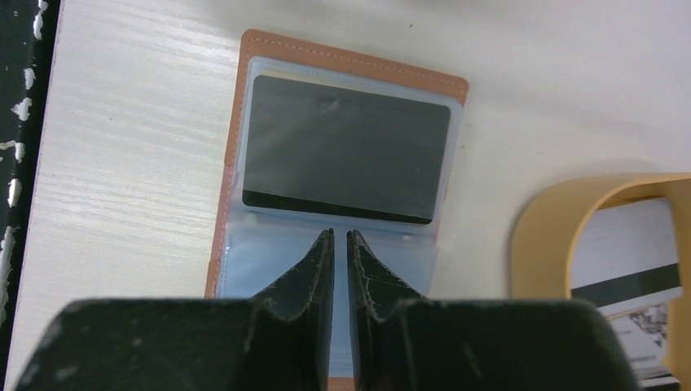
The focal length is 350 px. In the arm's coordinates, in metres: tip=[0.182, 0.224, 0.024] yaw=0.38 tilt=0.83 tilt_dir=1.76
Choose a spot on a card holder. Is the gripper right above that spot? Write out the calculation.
Card holder: at (346, 116)
Where the gripper would land: (335, 232)
Gap right in the image ≈ 0.004 m
Gap up in the image ≈ 0.051 m
Image right, in the arm's axes = (cos(yaw), sin(yaw)) = (cos(0.38), sin(0.38)) = (0.929, 0.371)
Image up, in the arm's axes = (-sin(yaw), cos(yaw)) = (-0.371, 0.929)
Move = gap right × image right + gap up × image up = 0.004 × (0.929, 0.371) + 0.051 × (-0.371, 0.929) = (-0.015, 0.049) m
Goal = tip + move = (0.182, 0.224) + (-0.015, 0.049) = (0.167, 0.273) m
Length of the move = √((-0.015)² + 0.049²) = 0.051 m
Lined up (within 0.02 m)? 0.051 ≥ 0.02, so no
